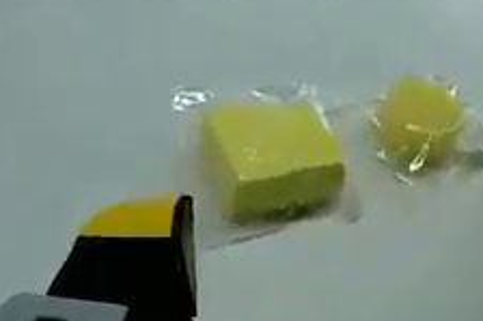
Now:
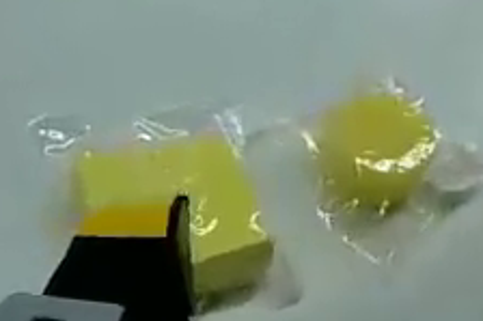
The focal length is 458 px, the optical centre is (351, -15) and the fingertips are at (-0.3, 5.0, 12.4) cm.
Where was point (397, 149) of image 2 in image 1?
[436, 124]
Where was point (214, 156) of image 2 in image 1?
[306, 112]
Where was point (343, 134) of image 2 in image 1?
[396, 112]
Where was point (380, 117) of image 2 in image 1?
[423, 100]
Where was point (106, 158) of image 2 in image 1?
[232, 112]
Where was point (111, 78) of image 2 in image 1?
[221, 70]
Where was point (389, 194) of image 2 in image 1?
[429, 153]
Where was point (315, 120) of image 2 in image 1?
[375, 102]
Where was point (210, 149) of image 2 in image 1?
[303, 112]
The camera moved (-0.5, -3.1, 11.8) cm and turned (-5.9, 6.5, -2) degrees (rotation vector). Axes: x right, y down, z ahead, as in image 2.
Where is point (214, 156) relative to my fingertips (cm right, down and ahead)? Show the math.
Same point in image 1: (306, 112)
Lens distortion: too large to triangulate
Estimated depth ~ 22.4 cm
Right of the camera ~ -7.3 cm
Down from the camera ~ 9.1 cm
From the fingertips = (right, down, depth) - fingertips = (-7.3, 9.1, 22.4) - (-0.3, 5.0, 12.4) = (-7.0, 4.1, 10.0) cm
Between the fingers? no
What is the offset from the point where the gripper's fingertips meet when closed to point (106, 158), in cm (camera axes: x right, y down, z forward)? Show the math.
Same point in image 1: (232, 112)
Lens distortion: too large to triangulate
Estimated depth ~ 19.2 cm
Right of the camera ~ -12.2 cm
Down from the camera ~ 8.6 cm
From the fingertips = (right, down, depth) - fingertips = (-12.2, 8.6, 19.2) - (-0.3, 5.0, 12.4) = (-11.9, 3.6, 6.8) cm
Between the fingers? no
